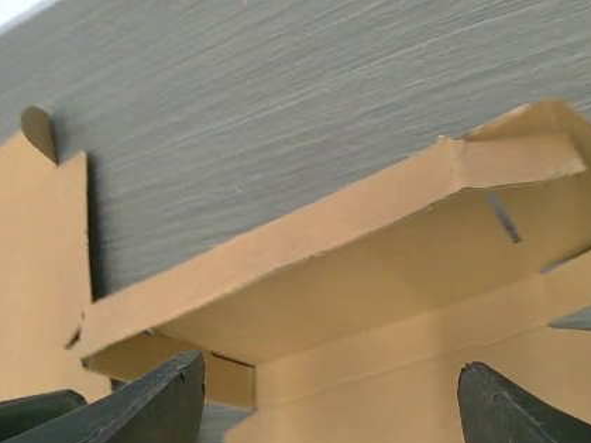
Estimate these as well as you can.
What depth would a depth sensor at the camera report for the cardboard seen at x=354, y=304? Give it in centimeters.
approx. 29.0 centimetres
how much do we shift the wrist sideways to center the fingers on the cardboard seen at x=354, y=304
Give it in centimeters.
right by 1.0 centimetres
